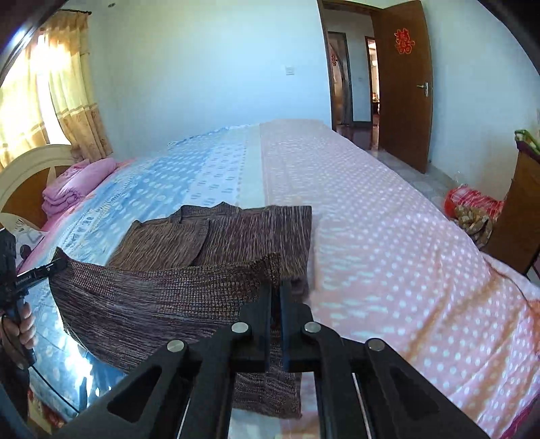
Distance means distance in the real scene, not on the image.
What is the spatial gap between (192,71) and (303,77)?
1133 mm

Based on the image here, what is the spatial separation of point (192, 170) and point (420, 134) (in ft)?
6.920

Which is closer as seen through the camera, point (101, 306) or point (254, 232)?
point (101, 306)

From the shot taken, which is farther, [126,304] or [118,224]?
[118,224]

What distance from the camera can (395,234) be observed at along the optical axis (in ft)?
0.981

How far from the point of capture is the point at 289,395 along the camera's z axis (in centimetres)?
14.4

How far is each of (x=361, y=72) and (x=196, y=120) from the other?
10.309 ft

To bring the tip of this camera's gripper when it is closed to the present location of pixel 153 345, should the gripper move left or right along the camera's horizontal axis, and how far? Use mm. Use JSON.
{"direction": "left", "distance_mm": 105}

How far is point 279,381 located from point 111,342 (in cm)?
16.5

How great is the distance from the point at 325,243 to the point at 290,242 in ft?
0.182

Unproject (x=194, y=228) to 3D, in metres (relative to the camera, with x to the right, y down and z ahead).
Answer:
(-0.145, -0.008, 0.369)

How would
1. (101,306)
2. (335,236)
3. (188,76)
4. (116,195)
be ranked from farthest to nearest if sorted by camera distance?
(188,76) → (116,195) → (335,236) → (101,306)

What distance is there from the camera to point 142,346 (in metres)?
0.139

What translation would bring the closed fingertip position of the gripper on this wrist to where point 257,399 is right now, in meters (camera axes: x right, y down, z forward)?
(-0.014, 0.110, 0.010)

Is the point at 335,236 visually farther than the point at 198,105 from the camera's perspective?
No

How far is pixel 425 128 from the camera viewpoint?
141.7 centimetres

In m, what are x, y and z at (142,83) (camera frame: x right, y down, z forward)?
(-1.381, -1.598, 1.461)

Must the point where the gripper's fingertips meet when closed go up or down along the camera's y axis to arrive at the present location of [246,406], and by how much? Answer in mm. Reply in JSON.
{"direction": "down", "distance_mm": 120}

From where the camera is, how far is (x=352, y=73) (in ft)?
8.952

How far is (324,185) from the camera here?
450mm

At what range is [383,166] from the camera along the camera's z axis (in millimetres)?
514

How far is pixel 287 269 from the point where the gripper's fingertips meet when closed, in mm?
140

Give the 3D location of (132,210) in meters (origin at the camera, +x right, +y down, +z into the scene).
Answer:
(-0.416, -0.067, 0.519)

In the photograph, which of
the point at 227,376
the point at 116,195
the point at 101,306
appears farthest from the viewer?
the point at 116,195

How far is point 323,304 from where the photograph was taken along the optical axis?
231mm

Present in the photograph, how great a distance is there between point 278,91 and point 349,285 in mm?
2117

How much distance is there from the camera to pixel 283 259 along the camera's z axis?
0.282 metres
